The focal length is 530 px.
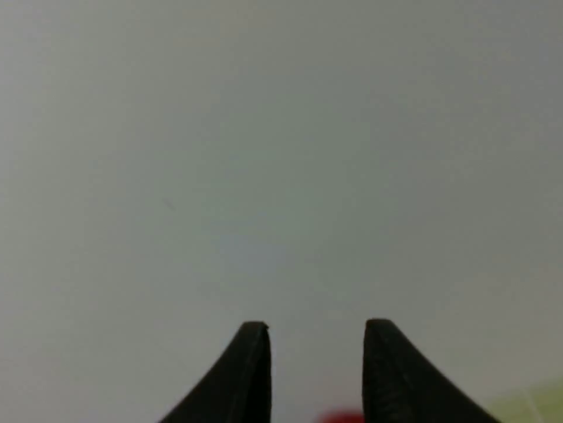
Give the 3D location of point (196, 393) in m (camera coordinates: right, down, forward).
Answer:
(-0.014, 0.029, 0.086)

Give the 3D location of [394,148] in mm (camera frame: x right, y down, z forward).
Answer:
(76, -42, 355)

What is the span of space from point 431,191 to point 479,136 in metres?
0.048

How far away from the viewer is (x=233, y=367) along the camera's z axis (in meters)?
0.093

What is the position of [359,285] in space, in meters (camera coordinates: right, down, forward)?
(0.059, 0.056, 0.399)

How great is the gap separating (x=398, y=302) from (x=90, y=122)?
0.838 ft

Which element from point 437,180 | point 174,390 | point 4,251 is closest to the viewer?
point 437,180

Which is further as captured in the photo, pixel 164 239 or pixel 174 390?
pixel 174 390

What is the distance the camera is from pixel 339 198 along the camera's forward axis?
1.219 ft

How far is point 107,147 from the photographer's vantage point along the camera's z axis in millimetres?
369

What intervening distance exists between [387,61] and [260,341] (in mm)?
268

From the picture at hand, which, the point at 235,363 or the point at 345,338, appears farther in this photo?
the point at 345,338

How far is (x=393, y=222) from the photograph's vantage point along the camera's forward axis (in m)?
0.376

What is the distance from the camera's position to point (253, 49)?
336 millimetres

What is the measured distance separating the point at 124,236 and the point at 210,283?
0.072 m

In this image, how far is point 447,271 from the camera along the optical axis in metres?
0.389

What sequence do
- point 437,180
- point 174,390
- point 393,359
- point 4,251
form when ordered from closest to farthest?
point 393,359 < point 437,180 < point 4,251 < point 174,390

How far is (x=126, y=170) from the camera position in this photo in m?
0.375

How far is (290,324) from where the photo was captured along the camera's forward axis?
417 millimetres

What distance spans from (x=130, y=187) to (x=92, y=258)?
2.66 inches

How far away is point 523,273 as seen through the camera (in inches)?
15.19

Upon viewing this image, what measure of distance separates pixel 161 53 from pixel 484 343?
0.319m

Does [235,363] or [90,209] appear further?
[90,209]
